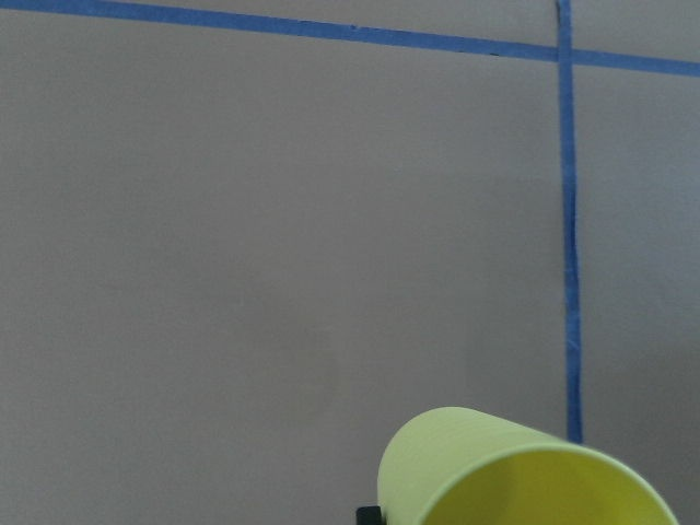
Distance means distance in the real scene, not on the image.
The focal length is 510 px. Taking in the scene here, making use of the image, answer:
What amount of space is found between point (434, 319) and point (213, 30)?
20.6cm

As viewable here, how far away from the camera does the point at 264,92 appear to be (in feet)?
0.941

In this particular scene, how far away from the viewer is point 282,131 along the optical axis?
0.286 m

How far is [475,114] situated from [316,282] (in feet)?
0.458

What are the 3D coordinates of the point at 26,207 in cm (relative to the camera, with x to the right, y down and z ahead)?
(-16.7, -3.0, 26.1)

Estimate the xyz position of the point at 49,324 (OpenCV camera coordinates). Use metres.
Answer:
(-0.153, 0.030, 0.258)

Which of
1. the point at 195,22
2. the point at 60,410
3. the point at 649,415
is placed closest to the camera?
the point at 60,410

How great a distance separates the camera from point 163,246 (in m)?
0.270

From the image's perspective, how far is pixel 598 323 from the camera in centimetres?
30.6

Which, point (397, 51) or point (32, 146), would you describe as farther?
point (397, 51)

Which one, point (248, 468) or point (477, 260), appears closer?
point (248, 468)

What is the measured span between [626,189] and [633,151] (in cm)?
2.6

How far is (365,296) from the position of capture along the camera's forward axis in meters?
0.285

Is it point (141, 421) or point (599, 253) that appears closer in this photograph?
point (141, 421)

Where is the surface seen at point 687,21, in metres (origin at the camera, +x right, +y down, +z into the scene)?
(0.225, -0.163, 0.336)

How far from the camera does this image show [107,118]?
0.272 meters

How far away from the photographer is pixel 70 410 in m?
0.256

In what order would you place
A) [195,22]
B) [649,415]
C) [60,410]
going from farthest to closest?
1. [649,415]
2. [195,22]
3. [60,410]

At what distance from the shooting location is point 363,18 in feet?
0.986

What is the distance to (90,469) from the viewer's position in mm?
254

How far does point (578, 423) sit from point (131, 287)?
26.3 cm

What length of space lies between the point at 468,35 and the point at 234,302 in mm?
212

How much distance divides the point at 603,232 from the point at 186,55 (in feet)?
0.872
